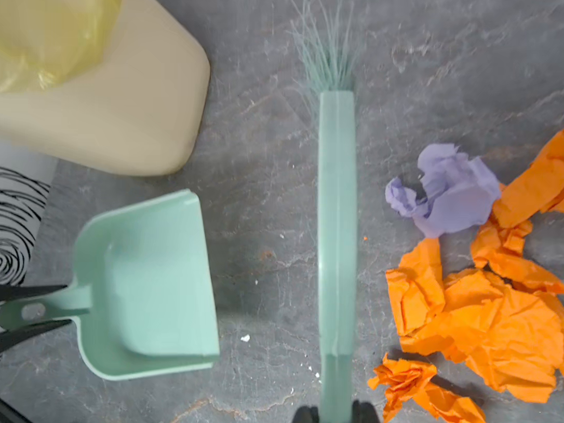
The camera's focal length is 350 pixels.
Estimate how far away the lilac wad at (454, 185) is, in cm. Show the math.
Actual span: about 7.1 cm
Edges: (415, 223), (481, 160)
Span in pixels = sqrt((481 - 415)^2 + (223 - 160)^2) = 91 px
Depth = focal length * actual span / span in pixels = 350 * 7.1 / 91 = 27.3 cm
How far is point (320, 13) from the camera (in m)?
0.402
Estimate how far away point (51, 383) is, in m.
0.486
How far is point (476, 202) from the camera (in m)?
0.275
